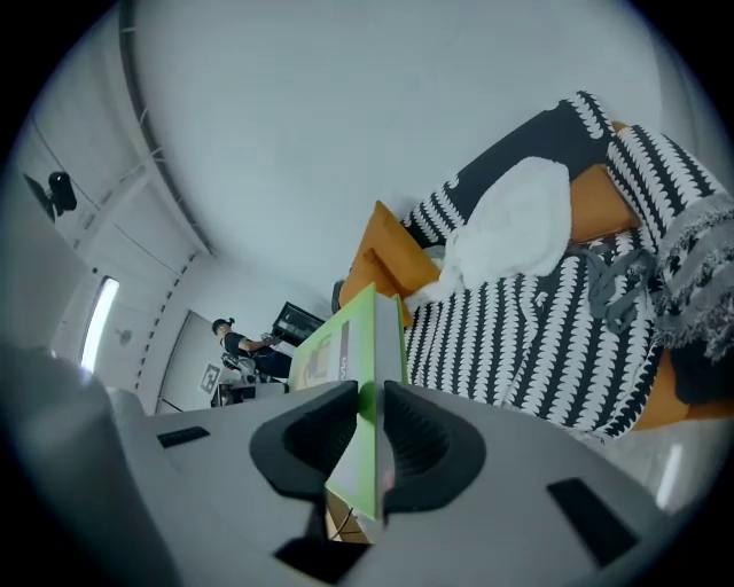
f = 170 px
- Need to know the nearer one: the point at (234, 247) or the point at (400, 151).
- It looks like the point at (400, 151) is nearer.
- Where along the depth axis is the point at (453, 303), counting from the camera?
- 0.64 metres or so.
- Depth of the point at (287, 335) from the viewer?
- Close to 2.26 metres.
